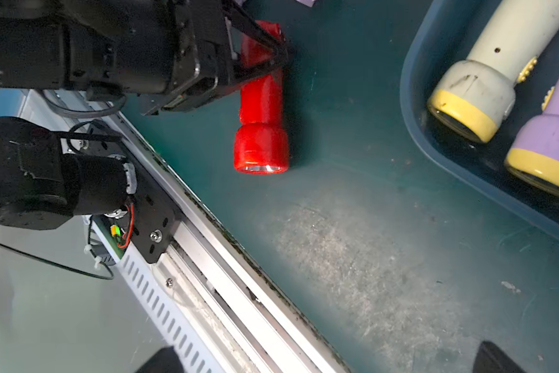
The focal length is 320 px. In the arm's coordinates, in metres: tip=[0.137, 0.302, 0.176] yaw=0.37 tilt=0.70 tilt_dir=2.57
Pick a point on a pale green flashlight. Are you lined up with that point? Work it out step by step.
Pale green flashlight: pixel (518, 27)
Spot straight below the gripper: (417, 278)
Gap right in the image ≈ 0.069 m
Gap up in the image ≈ 0.147 m
Image right, in the arm's axes = (cos(yaw), sin(yaw)) = (cos(0.37), sin(0.37)) = (0.932, 0.362)
Image up, in the arm's axes = (-sin(yaw), cos(yaw)) = (-0.362, 0.932)
Move = gap right * image right + gap up * image up = 0.069 * (0.932, 0.362) + 0.147 * (-0.362, 0.932) = (0.011, 0.162) m
Target = tip + move = (0.137, 0.302) + (0.011, 0.162) = (0.148, 0.464) m
Length of the move = sqrt(0.011^2 + 0.162^2) = 0.162 m
Lined up (within 0.02 m)? 0.162 >= 0.02, so no
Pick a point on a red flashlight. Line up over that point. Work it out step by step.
Red flashlight: pixel (260, 122)
Spot straight below the gripper: (417, 278)
Gap right in the image ≈ -0.119 m
Gap up in the image ≈ 0.117 m
Image right, in the arm's axes = (cos(yaw), sin(yaw)) = (cos(0.37), sin(0.37)) = (0.932, 0.362)
Image up, in the arm's axes = (-sin(yaw), cos(yaw)) = (-0.362, 0.932)
Move = gap right * image right + gap up * image up = -0.119 * (0.932, 0.362) + 0.117 * (-0.362, 0.932) = (-0.153, 0.066) m
Target = tip + move = (0.137, 0.302) + (-0.153, 0.066) = (-0.016, 0.368) m
Length of the move = sqrt((-0.153)^2 + 0.066^2) = 0.167 m
Lined up before the move (within 0.02 m)? 0.167 >= 0.02, so no
